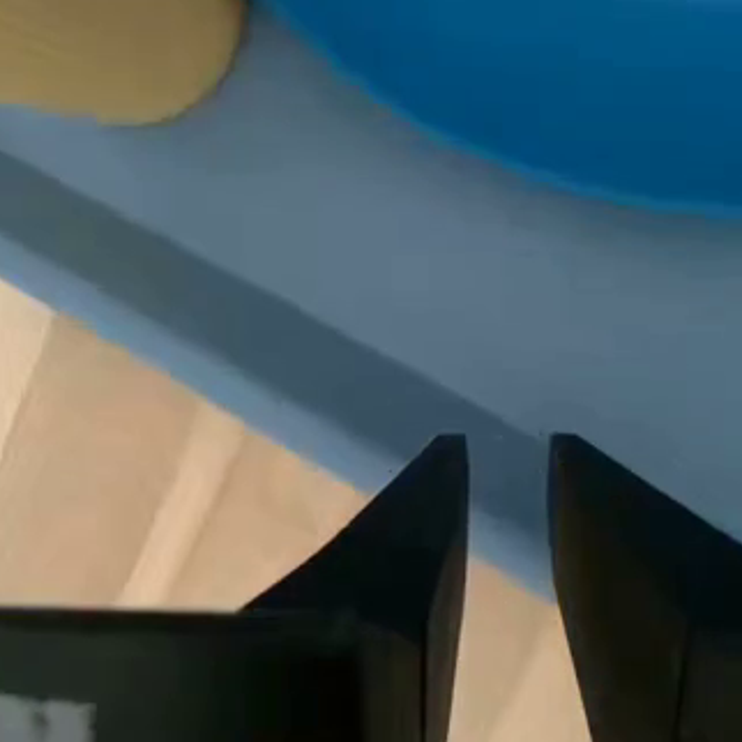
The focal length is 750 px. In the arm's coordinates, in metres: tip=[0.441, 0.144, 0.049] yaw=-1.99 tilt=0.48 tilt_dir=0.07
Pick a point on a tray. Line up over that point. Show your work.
Tray: pixel (729, 381)
Where the gripper would land: (533, 454)
Error right in the image ≈ 0.037 m
Error up in the image ≈ 0.014 m
Image right, in the arm's axes = (cos(yaw), sin(yaw)) = (cos(-1.99), sin(-1.99)) = (-0.407, -0.913)
Image up, in the arm's axes = (-sin(yaw), cos(yaw)) = (0.913, -0.407)
Move = error right × image right + error up × image up = 0.037 × (-0.407, -0.913) + 0.014 × (0.913, -0.407) = (-0.002, -0.039) m
New position = tip + move = (0.441, 0.144) + (-0.002, -0.039) = (0.439, 0.105) m
Distance to move = √((-0.002)² + (-0.039)²) = 0.039 m
Already lined up (within 0.02 m)? 0.039 ≥ 0.02, so no
